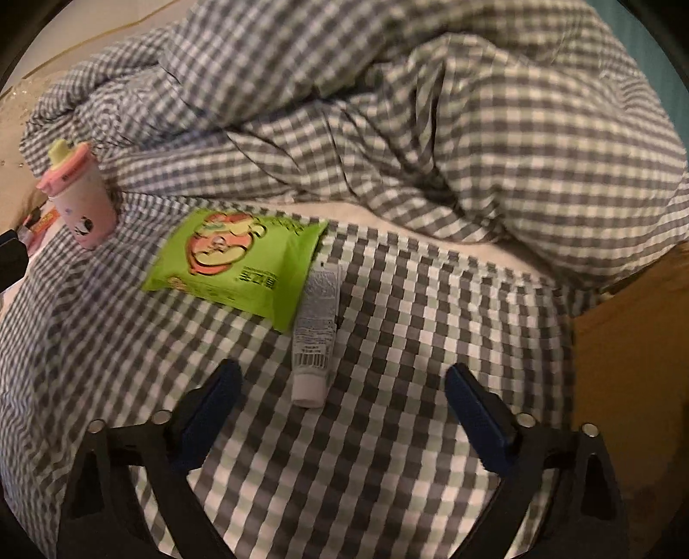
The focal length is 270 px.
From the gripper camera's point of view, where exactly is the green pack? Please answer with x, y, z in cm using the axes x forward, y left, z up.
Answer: [17.2, 7.0, 1.7]
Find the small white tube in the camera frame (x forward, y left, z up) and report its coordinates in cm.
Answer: [16.8, 1.9, -3.3]
